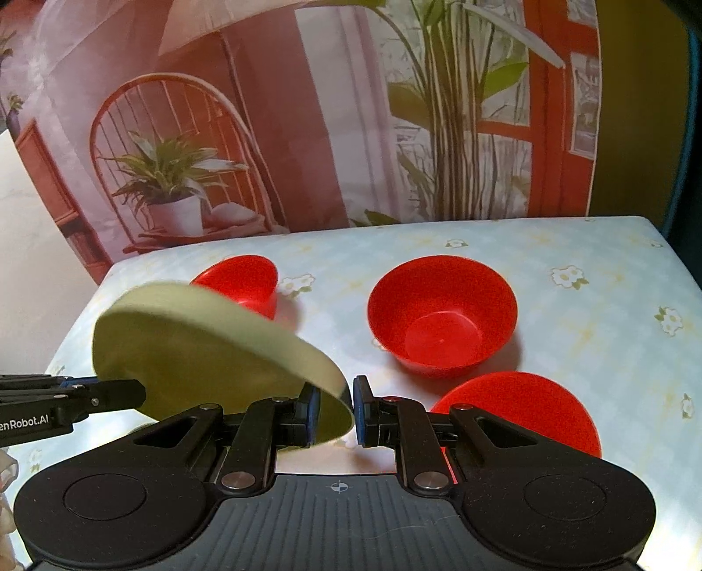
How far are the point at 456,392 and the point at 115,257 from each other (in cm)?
86.2

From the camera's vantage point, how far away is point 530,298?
0.28 metres

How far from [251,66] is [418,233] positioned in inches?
12.88

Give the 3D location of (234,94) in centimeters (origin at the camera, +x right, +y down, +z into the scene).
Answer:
(-14.7, -30.6, 38.7)

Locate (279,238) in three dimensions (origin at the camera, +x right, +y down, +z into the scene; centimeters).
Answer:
(-8.4, -10.1, 47.4)

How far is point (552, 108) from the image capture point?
0.30 m

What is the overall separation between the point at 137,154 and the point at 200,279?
0.36m

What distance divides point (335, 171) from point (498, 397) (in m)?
0.39

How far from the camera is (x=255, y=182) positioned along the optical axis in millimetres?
504

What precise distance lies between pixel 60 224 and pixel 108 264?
20.8 centimetres

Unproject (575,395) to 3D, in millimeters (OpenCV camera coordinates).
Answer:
(191, 70, 205)

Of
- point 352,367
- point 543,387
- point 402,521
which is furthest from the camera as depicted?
point 352,367

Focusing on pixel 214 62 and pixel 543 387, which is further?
pixel 214 62

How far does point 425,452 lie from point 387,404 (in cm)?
3.3

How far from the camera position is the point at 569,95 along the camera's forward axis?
27.6cm

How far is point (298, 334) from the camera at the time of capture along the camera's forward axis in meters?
0.32

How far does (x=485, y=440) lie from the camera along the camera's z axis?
6.8 cm

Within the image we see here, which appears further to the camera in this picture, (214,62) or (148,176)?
(148,176)

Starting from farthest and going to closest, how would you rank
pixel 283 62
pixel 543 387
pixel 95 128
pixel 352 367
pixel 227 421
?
pixel 95 128, pixel 283 62, pixel 352 367, pixel 543 387, pixel 227 421

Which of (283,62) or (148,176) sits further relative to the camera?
(148,176)

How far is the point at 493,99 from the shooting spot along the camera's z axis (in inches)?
12.57

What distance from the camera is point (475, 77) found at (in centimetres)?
30.6

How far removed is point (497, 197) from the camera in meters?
0.41
